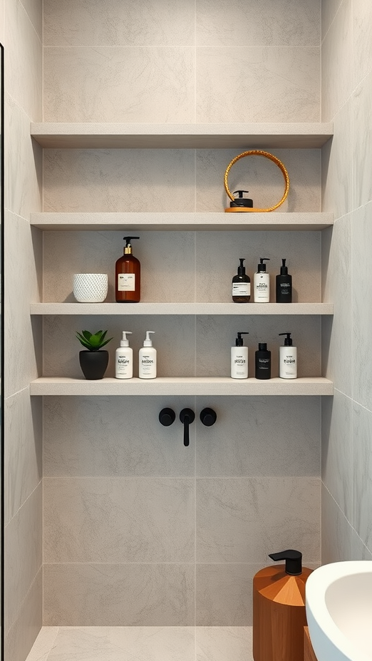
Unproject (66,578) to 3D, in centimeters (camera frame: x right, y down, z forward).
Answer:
(-45, 94, 232)

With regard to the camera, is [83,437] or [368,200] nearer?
[368,200]

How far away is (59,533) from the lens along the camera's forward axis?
231 cm

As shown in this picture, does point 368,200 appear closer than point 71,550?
Yes

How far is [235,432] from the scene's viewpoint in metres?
2.30

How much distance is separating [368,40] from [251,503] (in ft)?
5.28

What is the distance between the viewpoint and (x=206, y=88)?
226 centimetres

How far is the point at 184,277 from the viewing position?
228cm

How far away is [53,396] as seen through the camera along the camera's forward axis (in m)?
2.30

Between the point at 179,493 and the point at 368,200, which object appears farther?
the point at 179,493

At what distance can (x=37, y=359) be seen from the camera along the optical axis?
2223mm

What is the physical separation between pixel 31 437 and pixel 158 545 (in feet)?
2.11

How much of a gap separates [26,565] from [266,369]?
1061 mm

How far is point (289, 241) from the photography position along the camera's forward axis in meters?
2.29

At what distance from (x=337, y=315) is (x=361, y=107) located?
670 millimetres

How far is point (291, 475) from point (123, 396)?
702 mm

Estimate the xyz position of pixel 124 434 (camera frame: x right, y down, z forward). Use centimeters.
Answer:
(-23, 39, 230)

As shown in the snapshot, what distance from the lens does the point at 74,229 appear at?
2263 millimetres

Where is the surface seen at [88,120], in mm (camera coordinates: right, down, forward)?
(-368, -791, 2262)

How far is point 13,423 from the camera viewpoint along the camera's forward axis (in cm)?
188

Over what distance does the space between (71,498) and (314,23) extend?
2012 mm
